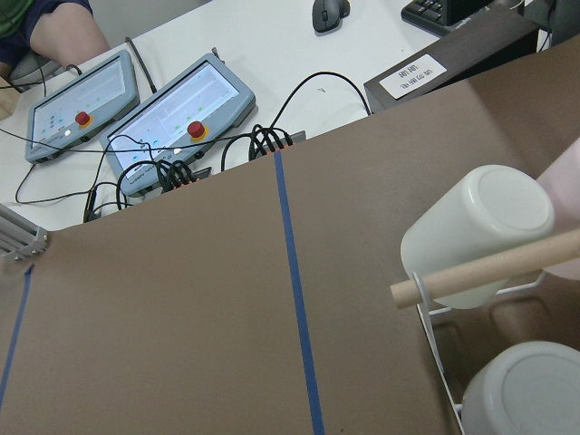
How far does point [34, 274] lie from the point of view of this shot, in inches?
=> 23.9 in
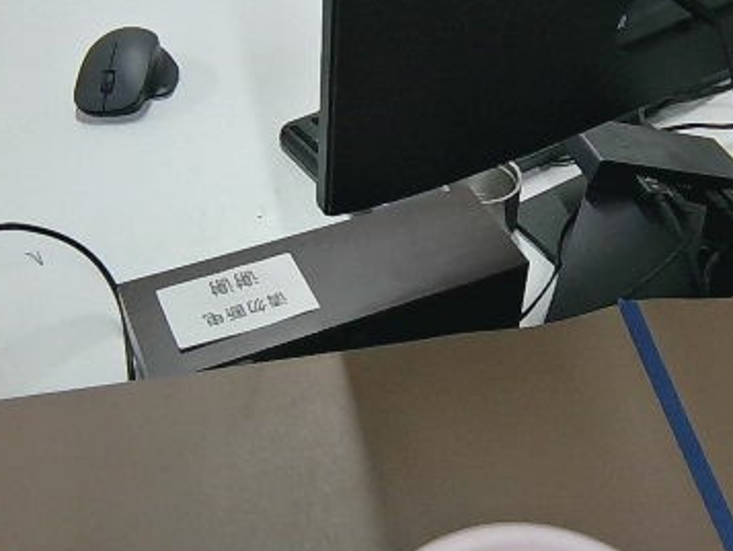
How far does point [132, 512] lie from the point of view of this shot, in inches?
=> 15.9 in
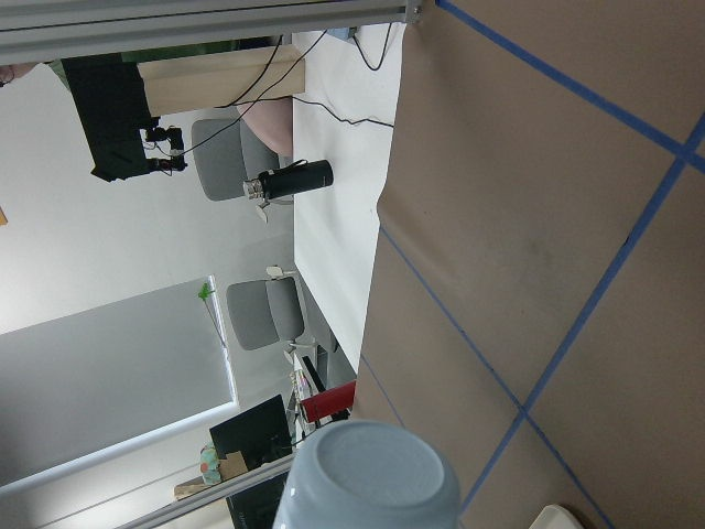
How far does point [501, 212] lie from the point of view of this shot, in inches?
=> 23.7 in
